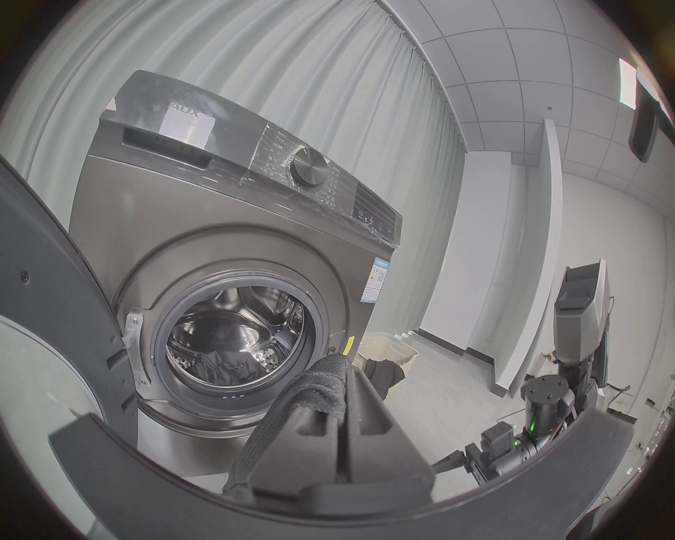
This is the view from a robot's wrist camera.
The range from the camera to the spot at (268, 307) is 62.1 cm.
In this image, the depth of the spot at (427, 162) is roughly 149.9 cm.
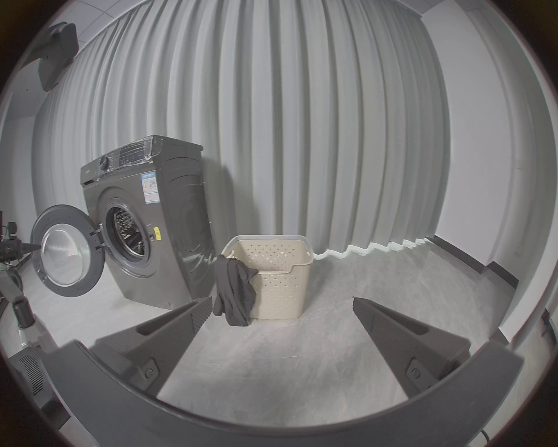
The range from the camera to the spot at (145, 219) is 48.5 cm.
In this image, the depth of the basket at (279, 273) is roughly 57.2 cm.
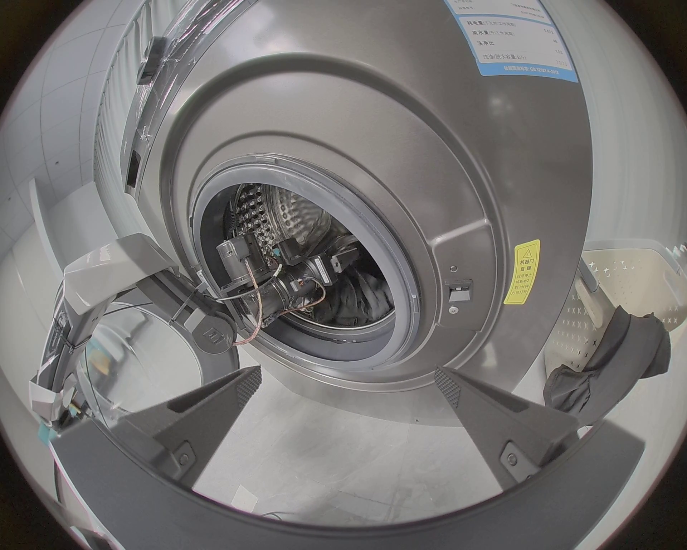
The range from the camera to the spot at (334, 157) is 11.1 cm.
In this image, the depth of the spot at (343, 431) is roughly 44.6 cm.
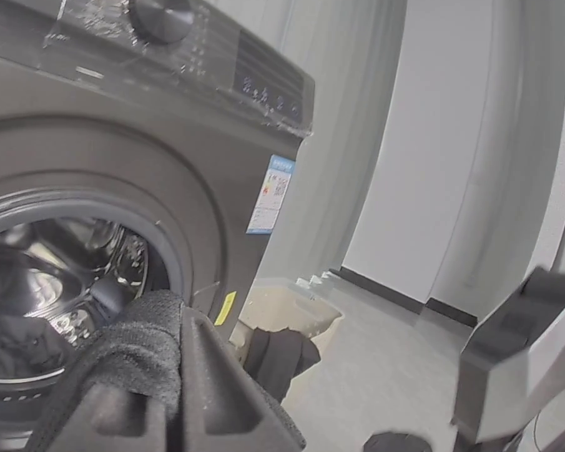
The range from the camera to the spot at (409, 193) is 255.5 cm.
In this image, the depth of the spot at (355, 297) is roughly 246.8 cm.
